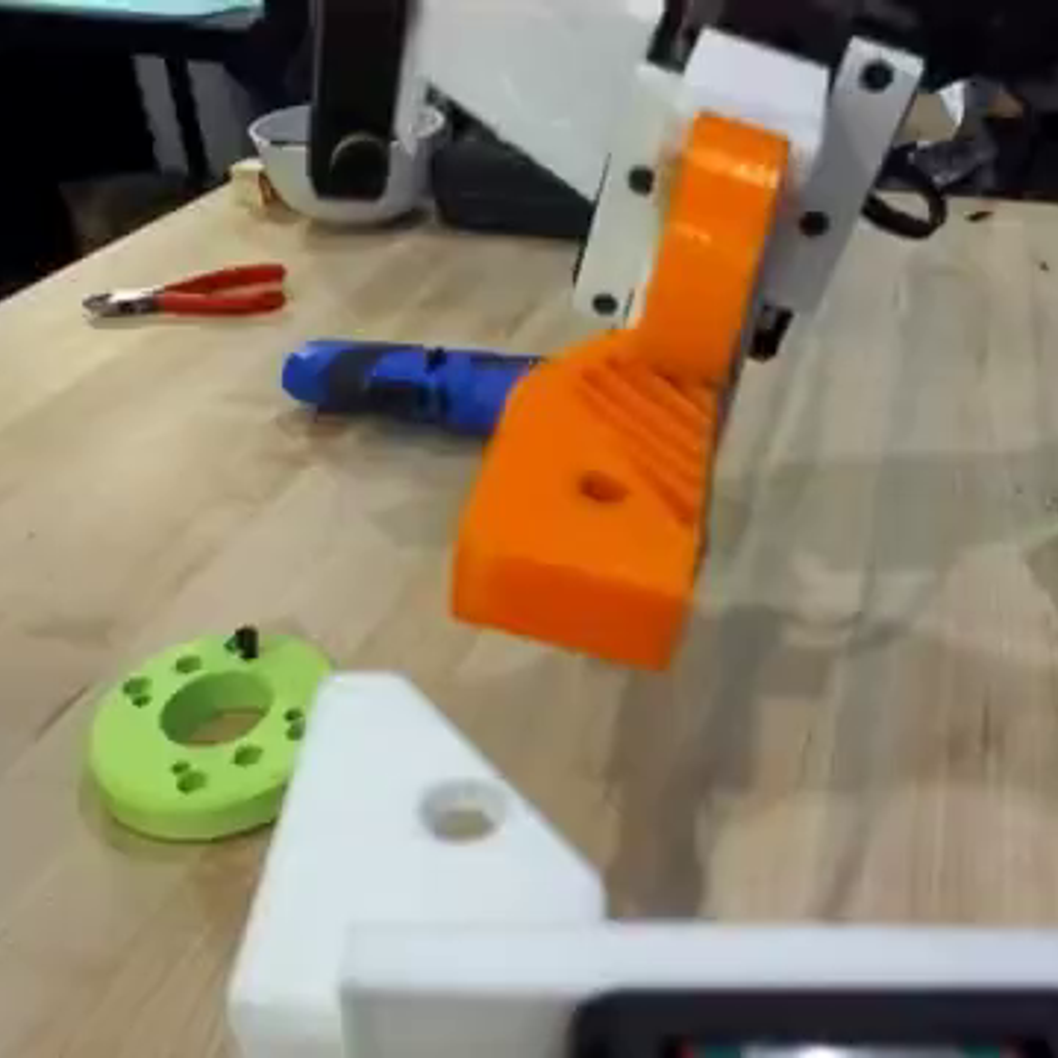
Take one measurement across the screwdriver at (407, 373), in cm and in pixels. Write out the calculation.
Real size ~ 4.2 cm
Edge pixels: (402, 422), (411, 343)
Size in the image = sqrt((411 - 402)**2 + (422 - 343)**2) = 80 px
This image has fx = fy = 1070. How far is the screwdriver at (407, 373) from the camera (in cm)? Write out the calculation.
Distance = focal length * real size / size in the image = 1070 * 4.2 / 80 = 56.2 cm
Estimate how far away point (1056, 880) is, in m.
0.34
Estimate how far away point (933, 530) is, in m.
0.50
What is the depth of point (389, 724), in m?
0.14
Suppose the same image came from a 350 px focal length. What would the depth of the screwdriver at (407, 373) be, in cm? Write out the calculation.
Distance = focal length * real size / size in the image = 350 * 4.2 / 80 = 18.4 cm
